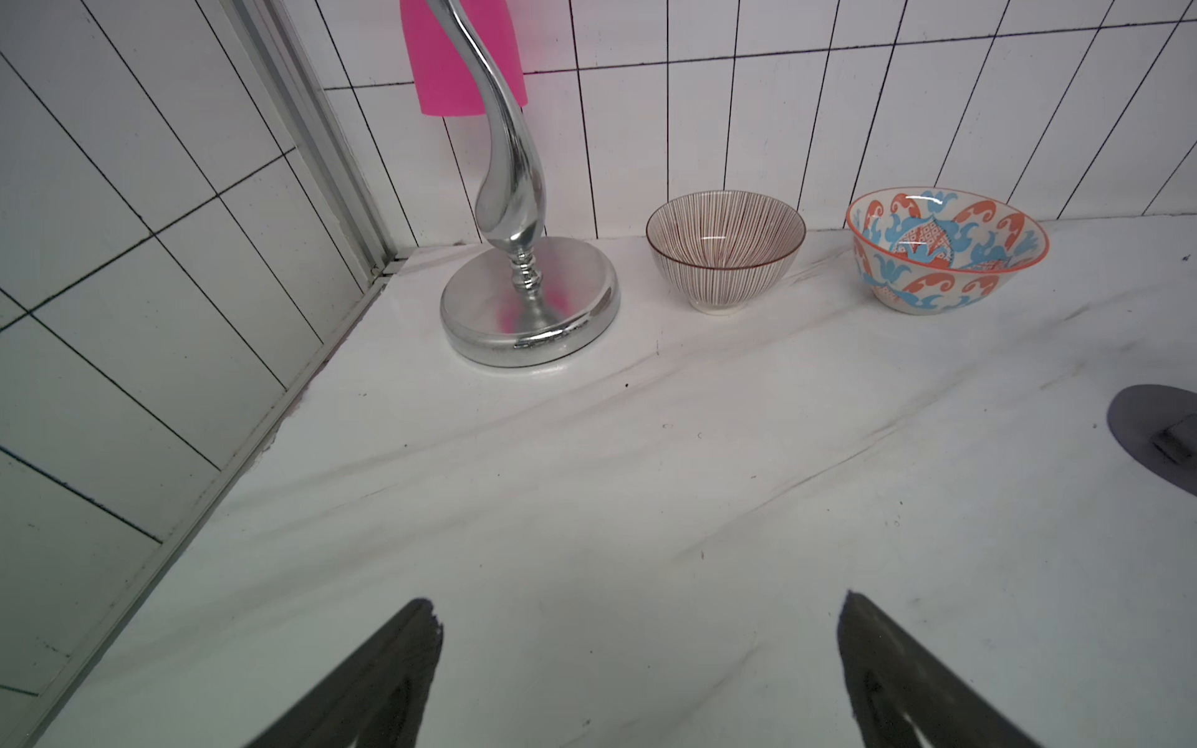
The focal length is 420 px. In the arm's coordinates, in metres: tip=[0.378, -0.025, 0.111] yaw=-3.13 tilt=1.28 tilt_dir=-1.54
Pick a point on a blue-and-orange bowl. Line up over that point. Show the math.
Blue-and-orange bowl: pixel (944, 249)
Where the gripper would land: (634, 712)
Error right in the picture ≈ 0.253 m
Error up in the picture ≈ 0.274 m
Picture right, in the arm's axes = (cos(yaw), sin(yaw)) = (cos(-3.13), sin(-3.13)) = (-1.000, -0.012)
Picture up, in the arm's axes = (-sin(yaw), cos(yaw)) = (0.012, -1.000)
Move = error right × picture right + error up × picture up = 0.253 × (-1.000, -0.012) + 0.274 × (0.012, -1.000) = (-0.250, -0.277) m
New position = tip + move = (0.378, -0.025) + (-0.250, -0.277) = (0.128, -0.302) m
Length of the move = √((-0.250)² + (-0.277)²) = 0.373 m
Lined up before the move (within 0.02 m)? 0.373 ≥ 0.02, so no
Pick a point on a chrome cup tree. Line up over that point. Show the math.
Chrome cup tree: pixel (527, 304)
Where the gripper would land: (634, 712)
Error right in the picture ≈ -0.075 m
Error up in the picture ≈ 0.236 m
Picture right, in the arm's axes = (cos(yaw), sin(yaw)) = (cos(-3.13), sin(-3.13)) = (-1.000, -0.012)
Picture up, in the arm's axes = (-sin(yaw), cos(yaw)) = (0.012, -1.000)
Move = error right × picture right + error up × picture up = -0.075 × (-1.000, -0.012) + 0.236 × (0.012, -1.000) = (0.078, -0.235) m
New position = tip + move = (0.378, -0.025) + (0.078, -0.235) = (0.456, -0.260) m
Length of the move = √(0.078² + (-0.235)²) = 0.248 m
Lined up before the move (within 0.02 m)? 0.248 ≥ 0.02, so no
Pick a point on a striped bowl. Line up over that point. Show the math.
Striped bowl: pixel (725, 249)
Where the gripper would land: (634, 712)
Error right in the picture ≈ 0.084 m
Error up in the picture ≈ 0.289 m
Picture right, in the arm's axes = (cos(yaw), sin(yaw)) = (cos(-3.13), sin(-3.13)) = (-1.000, -0.012)
Picture up, in the arm's axes = (-sin(yaw), cos(yaw)) = (0.012, -1.000)
Move = error right × picture right + error up × picture up = 0.084 × (-1.000, -0.012) + 0.289 × (0.012, -1.000) = (-0.081, -0.290) m
New position = tip + move = (0.378, -0.025) + (-0.081, -0.290) = (0.297, -0.315) m
Length of the move = √((-0.081)² + (-0.290)²) = 0.301 m
Lined up before the move (within 0.02 m)? 0.301 ≥ 0.02, so no
